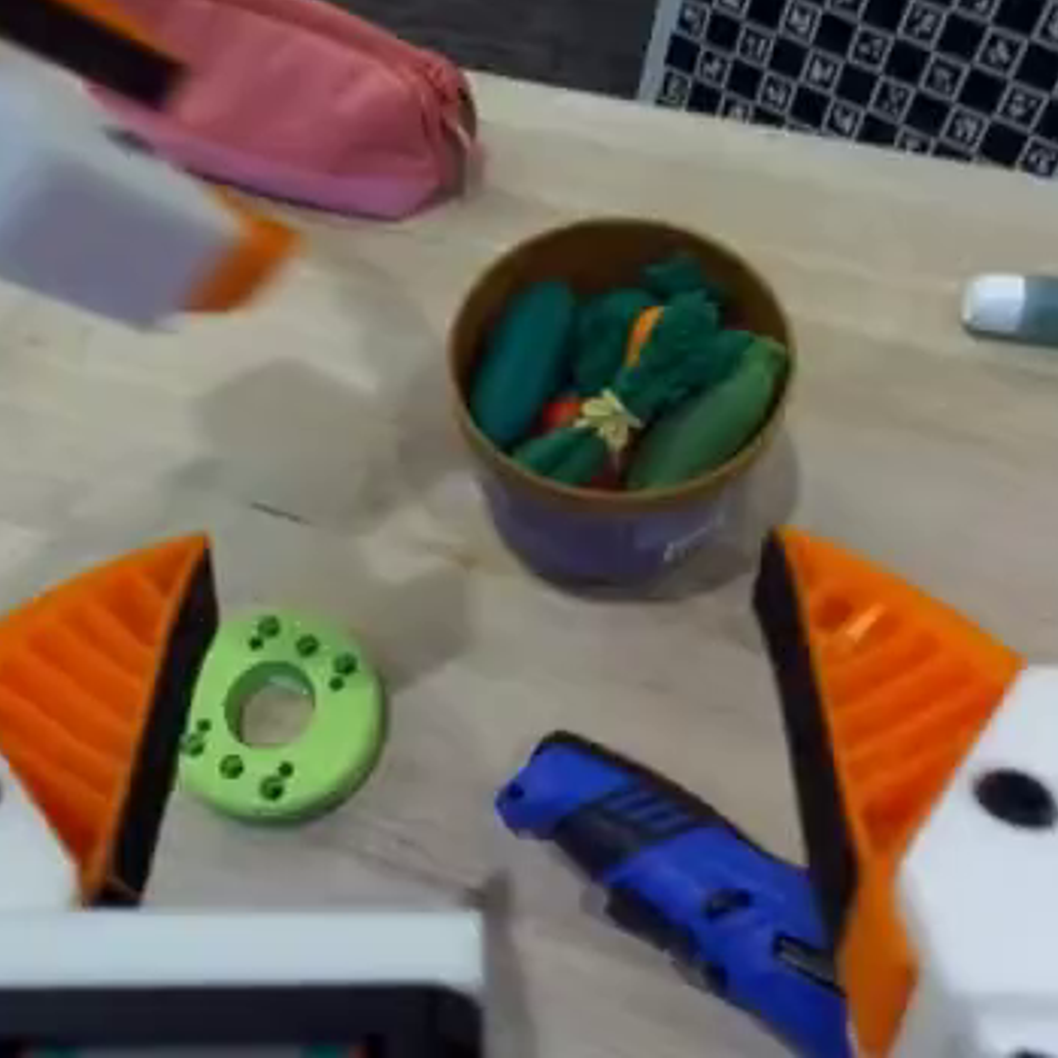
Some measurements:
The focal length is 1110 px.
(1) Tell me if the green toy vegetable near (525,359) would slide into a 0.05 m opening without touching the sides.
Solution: yes
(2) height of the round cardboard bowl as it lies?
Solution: roughly 0.094 m
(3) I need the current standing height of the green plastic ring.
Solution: roughly 0.022 m
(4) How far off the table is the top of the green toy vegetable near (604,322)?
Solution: roughly 0.079 m
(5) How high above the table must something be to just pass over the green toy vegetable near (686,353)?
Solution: roughly 0.098 m
